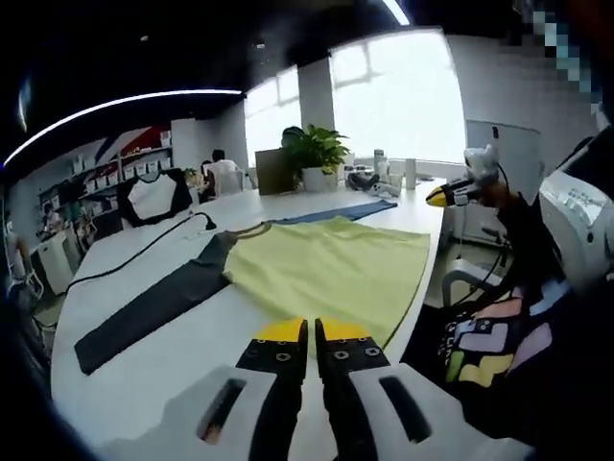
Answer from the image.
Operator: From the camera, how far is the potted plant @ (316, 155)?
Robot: 99.8 cm
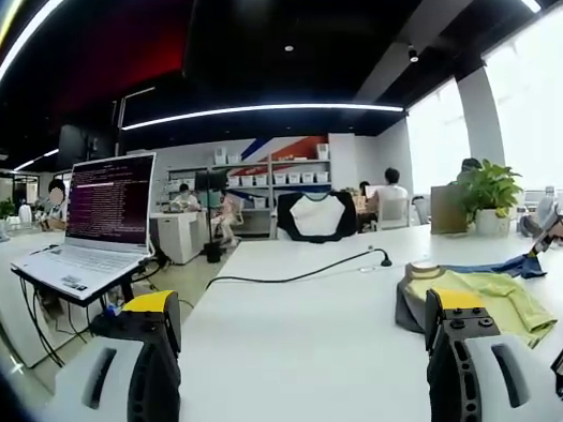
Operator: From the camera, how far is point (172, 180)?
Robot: 561.4 cm
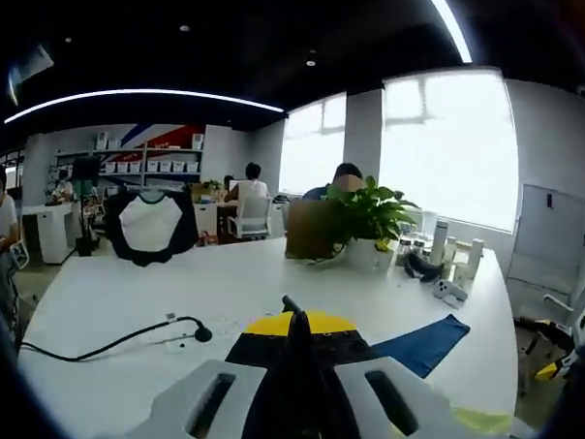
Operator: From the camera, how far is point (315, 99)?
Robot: 323.9 cm
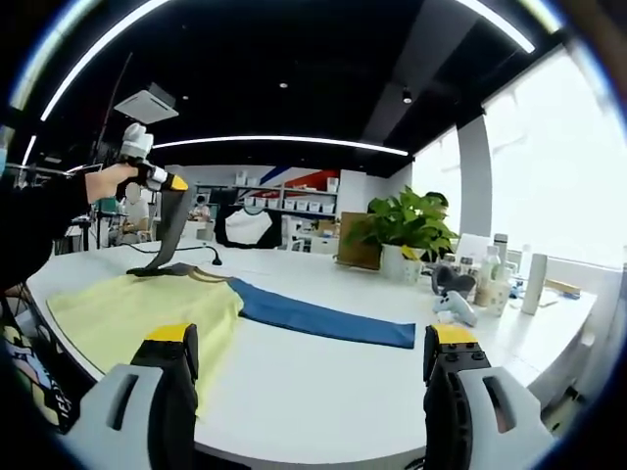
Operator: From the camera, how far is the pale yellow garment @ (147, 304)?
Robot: 27.2 cm
